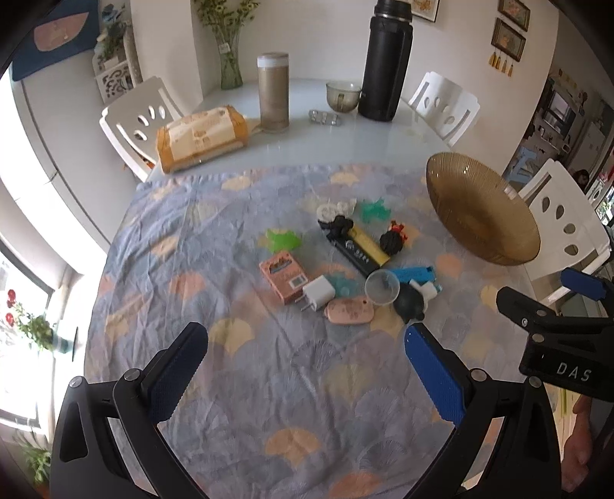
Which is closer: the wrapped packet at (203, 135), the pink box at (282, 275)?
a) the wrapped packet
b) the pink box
b
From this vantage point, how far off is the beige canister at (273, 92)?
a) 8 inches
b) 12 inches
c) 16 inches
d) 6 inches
c
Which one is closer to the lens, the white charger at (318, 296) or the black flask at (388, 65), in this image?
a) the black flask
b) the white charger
b
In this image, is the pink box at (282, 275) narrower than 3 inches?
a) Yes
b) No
a
